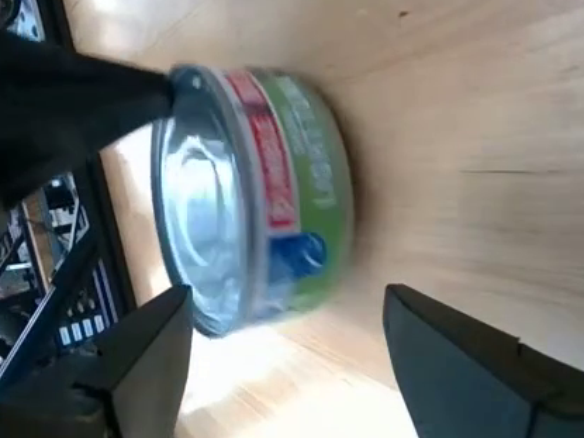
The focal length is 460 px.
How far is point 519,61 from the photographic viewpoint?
0.305 ft

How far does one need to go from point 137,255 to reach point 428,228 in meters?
0.305

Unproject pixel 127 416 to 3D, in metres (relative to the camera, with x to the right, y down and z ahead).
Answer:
(-0.023, 0.027, 0.061)

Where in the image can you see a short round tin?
(255, 185)

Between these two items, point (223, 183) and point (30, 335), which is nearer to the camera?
point (223, 183)

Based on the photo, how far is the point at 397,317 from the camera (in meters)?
0.104

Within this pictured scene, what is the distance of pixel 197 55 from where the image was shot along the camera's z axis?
0.200m

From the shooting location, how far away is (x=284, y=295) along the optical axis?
5.05 inches

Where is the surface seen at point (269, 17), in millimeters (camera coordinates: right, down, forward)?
(-8, -66, 152)

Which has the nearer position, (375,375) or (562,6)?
(562,6)

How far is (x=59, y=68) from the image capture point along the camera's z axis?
147 millimetres

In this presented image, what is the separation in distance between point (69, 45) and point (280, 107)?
12.71 inches

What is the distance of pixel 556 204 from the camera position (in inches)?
3.71

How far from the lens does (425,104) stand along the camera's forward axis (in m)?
0.112

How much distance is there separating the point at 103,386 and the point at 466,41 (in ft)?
0.312

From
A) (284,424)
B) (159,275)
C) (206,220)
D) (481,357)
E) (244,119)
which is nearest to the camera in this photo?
(481,357)

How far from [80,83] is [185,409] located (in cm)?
30.4

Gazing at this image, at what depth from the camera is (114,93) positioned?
0.486 ft
